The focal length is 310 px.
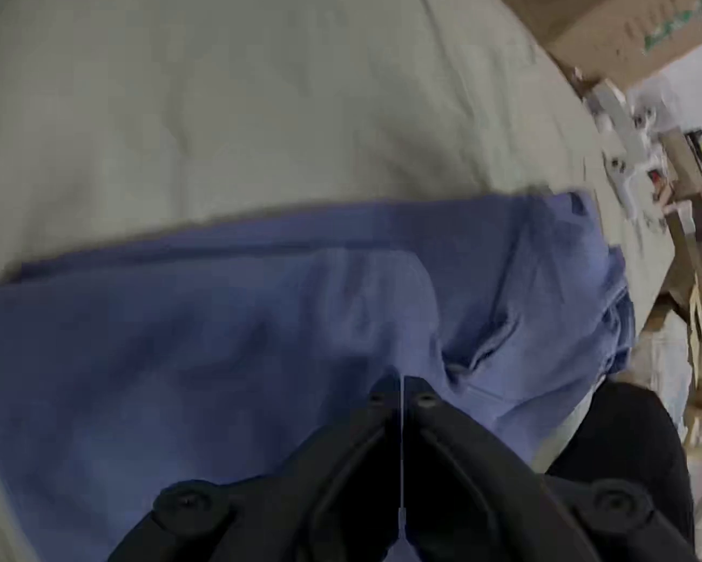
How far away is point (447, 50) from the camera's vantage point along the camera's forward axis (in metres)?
0.245

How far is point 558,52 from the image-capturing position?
1.532 ft

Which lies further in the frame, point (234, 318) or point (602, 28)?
point (602, 28)

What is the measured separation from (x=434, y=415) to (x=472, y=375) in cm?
7.9

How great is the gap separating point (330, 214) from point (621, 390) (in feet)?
1.038

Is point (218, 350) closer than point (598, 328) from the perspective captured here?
Yes

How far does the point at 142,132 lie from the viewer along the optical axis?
0.395ft

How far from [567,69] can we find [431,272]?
762 mm

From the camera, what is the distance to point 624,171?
1.223 feet

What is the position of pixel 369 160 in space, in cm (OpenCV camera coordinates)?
(0.9, -7.0, 17.0)

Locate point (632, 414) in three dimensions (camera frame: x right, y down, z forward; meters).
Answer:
(0.253, 0.136, 0.186)

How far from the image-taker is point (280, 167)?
0.483ft

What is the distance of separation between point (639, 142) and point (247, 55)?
3.061ft

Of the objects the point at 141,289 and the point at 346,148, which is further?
the point at 346,148

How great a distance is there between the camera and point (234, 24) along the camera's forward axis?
0.153 m

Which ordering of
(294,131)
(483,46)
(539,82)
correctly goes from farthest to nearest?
(539,82), (483,46), (294,131)

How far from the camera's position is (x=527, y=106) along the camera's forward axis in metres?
0.289

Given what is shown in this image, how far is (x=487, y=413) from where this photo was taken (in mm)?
153

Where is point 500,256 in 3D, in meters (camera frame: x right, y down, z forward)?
(0.090, -0.014, 0.170)

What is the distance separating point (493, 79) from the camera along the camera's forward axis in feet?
0.877

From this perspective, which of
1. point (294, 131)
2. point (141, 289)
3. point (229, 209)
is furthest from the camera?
point (294, 131)

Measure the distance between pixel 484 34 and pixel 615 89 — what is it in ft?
2.151

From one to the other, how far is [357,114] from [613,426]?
333mm
